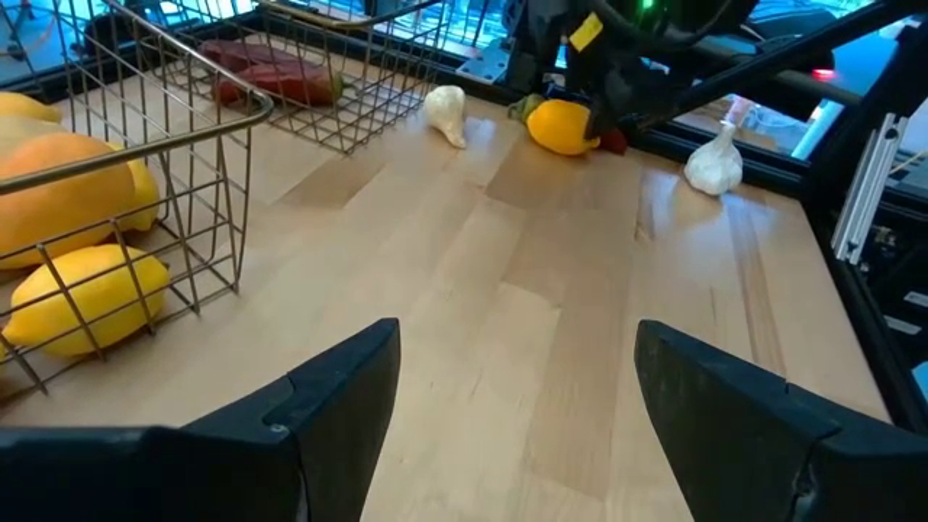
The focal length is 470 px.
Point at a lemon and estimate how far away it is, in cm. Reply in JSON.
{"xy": [47, 318], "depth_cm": 22.3}
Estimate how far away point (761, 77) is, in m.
0.48
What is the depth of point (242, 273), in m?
0.32
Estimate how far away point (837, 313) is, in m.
0.40
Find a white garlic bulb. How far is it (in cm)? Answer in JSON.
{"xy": [445, 99], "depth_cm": 48.9}
